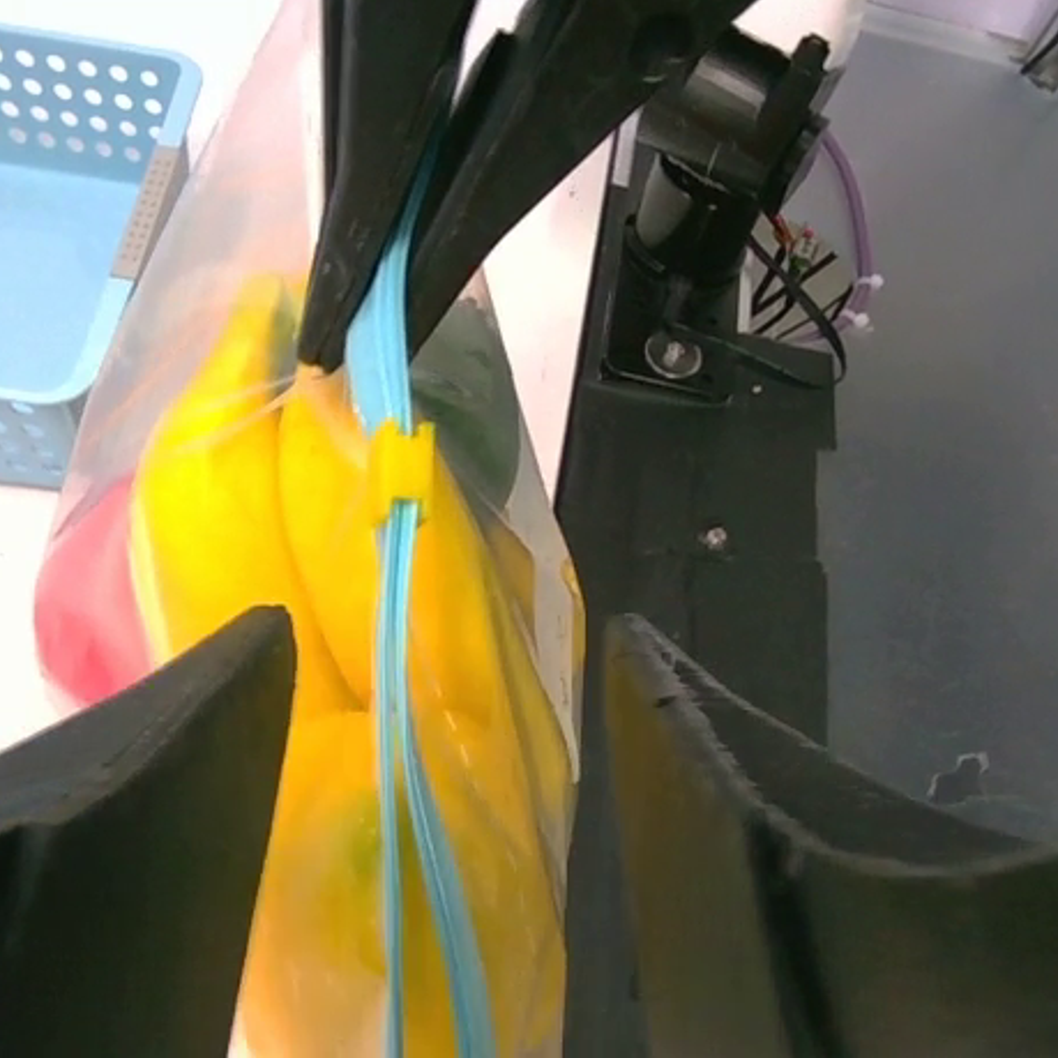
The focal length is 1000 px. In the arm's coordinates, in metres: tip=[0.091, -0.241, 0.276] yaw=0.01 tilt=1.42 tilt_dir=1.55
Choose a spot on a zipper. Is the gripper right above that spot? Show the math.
Zipper: at (388, 623)
Where the gripper would land: (436, 665)
Error right in the image ≈ -0.009 m
Error up in the image ≈ -0.002 m
Image right, in the arm's axes = (cos(yaw), sin(yaw)) = (cos(0.01), sin(0.01)) = (1.000, 0.010)
Image up, in the arm's axes = (-sin(yaw), cos(yaw)) = (-0.010, 1.000)
Move = error right × image right + error up × image up = -0.009 × (1.000, 0.010) + (-0.002) × (-0.010, 1.000) = (-0.009, -0.002) m
New position = tip + move = (0.091, -0.241) + (-0.009, -0.002) = (0.082, -0.243) m
Distance to move = √((-0.009)² + (-0.002)²) = 0.009 m
Lined up (within 0.02 m)? 0.009 < 0.02, so yes
